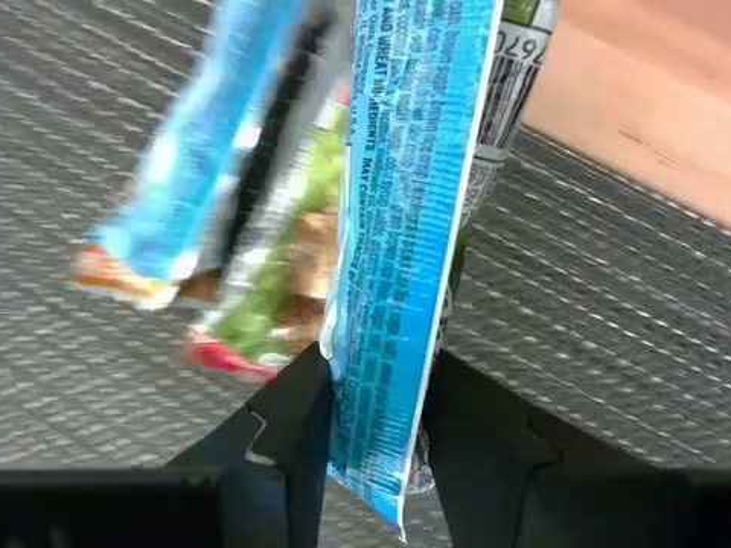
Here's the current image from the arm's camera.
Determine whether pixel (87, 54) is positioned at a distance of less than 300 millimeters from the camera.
yes

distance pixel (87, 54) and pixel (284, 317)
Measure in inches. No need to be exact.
My estimate is 4 inches.

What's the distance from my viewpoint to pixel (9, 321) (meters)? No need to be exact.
That's 0.16 meters.

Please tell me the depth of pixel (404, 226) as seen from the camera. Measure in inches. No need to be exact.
Approximately 3 inches.

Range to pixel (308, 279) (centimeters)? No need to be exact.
I'd estimate 13 centimeters.

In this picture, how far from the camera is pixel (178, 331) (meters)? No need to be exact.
I'd say 0.16 meters.

